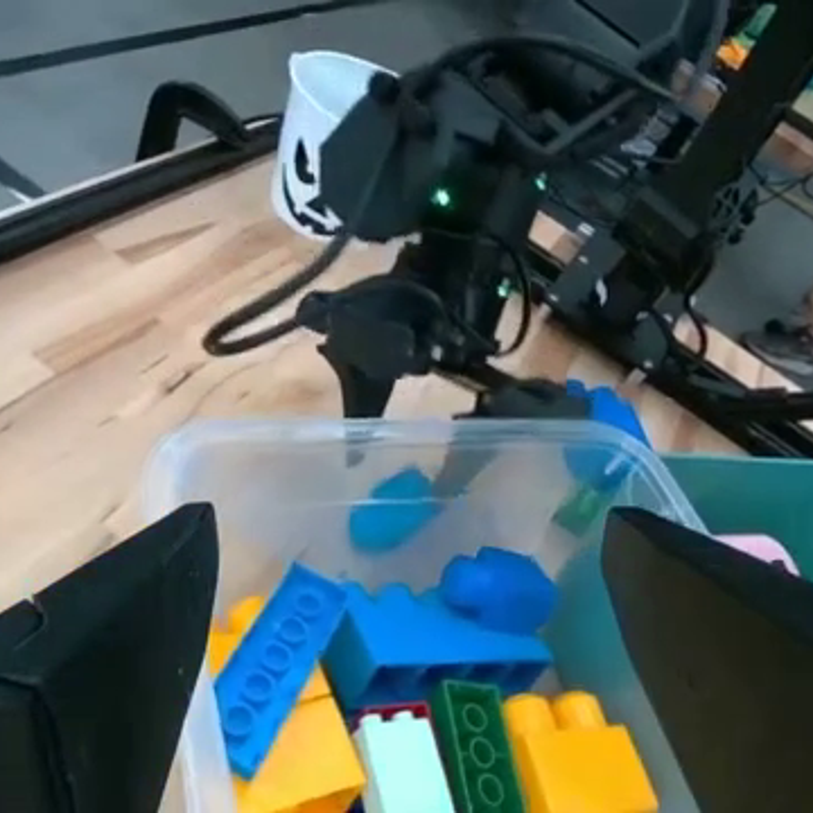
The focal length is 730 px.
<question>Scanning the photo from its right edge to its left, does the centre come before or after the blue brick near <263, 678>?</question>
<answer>before</answer>
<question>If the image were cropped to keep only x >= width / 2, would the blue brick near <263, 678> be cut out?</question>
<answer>yes</answer>
